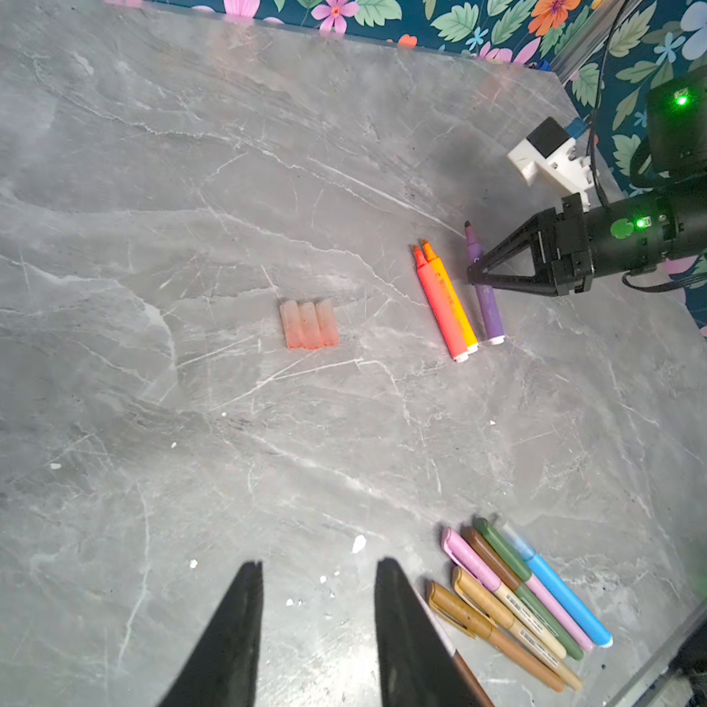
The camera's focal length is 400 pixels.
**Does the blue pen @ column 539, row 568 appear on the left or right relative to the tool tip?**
Right.

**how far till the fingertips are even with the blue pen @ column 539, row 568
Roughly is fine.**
Roughly 16 cm.

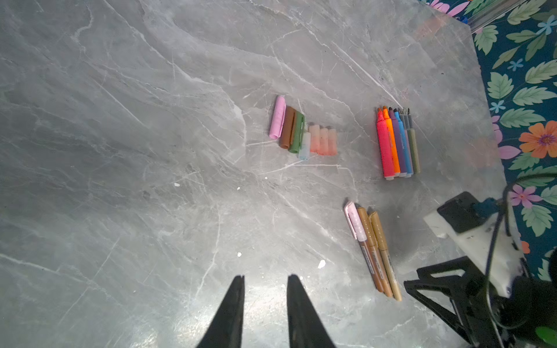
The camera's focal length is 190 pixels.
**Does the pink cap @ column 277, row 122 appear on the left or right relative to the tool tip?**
Right.

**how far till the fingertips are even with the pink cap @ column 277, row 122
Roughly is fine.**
Roughly 21 cm.

